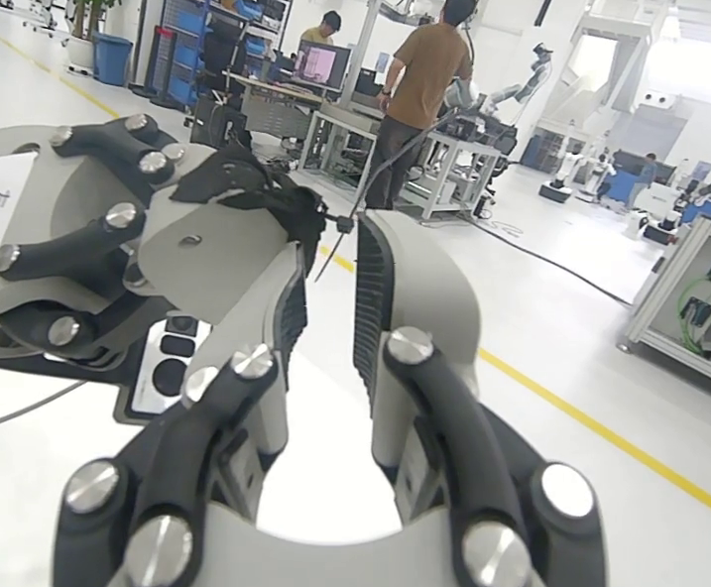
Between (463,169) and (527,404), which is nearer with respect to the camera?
(527,404)

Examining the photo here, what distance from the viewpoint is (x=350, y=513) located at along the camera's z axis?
0.46 meters

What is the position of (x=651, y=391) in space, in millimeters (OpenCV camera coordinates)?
(1591, 502, 2574)

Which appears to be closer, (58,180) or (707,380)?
(58,180)

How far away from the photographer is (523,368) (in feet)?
7.55

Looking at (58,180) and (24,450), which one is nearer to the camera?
(58,180)

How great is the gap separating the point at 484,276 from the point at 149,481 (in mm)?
3448

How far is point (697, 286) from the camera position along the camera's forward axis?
275.8cm

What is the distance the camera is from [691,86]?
581.2cm

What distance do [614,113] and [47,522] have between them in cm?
740.9

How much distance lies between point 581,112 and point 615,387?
5.06 metres

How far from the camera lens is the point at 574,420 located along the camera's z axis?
2.06m

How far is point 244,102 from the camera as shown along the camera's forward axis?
3.90 meters

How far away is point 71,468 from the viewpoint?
387 mm

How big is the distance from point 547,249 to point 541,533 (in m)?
4.95

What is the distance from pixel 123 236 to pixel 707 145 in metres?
7.32

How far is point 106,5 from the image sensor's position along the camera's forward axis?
176.76 inches

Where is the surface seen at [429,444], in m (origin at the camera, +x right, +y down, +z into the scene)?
(0.012, 0.025, 0.079)

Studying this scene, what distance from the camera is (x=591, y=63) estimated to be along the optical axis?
5.83 meters

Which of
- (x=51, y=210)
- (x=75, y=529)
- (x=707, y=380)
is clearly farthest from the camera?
(x=707, y=380)

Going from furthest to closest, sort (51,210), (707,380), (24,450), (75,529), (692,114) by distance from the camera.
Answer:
(692,114)
(707,380)
(24,450)
(51,210)
(75,529)

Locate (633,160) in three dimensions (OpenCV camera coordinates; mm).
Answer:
(3822, -1898, 6151)

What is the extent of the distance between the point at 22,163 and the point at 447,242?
380.0 centimetres
